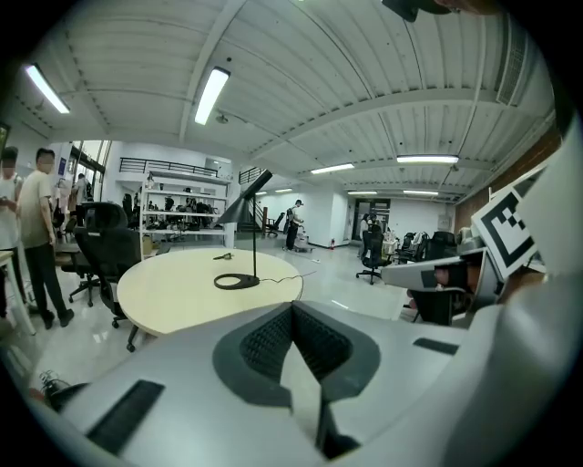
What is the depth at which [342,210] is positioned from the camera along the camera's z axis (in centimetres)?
569.6

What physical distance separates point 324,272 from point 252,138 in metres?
3.641

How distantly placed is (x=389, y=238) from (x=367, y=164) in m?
2.405

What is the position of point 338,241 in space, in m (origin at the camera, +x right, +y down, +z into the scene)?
(2.067, 0.340, 5.859)

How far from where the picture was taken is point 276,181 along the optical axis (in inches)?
245.76

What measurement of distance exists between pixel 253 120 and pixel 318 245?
493.2cm

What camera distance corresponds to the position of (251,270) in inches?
32.25

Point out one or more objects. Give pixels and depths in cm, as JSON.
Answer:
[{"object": "lamp", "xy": [248, 197], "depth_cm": 58.7}]

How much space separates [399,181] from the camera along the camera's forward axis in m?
4.365

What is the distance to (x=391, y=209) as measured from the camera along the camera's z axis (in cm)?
512.8

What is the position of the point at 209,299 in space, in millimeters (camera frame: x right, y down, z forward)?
(-318, 260, 467)

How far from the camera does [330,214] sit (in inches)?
211.16

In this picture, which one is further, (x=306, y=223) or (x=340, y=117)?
(x=306, y=223)

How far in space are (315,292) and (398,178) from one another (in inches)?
195.29

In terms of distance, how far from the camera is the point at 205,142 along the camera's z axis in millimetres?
2897

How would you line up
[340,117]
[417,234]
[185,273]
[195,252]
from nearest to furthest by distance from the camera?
[185,273] < [195,252] < [340,117] < [417,234]

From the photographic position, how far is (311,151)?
134.91 inches

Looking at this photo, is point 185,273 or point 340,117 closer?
point 185,273
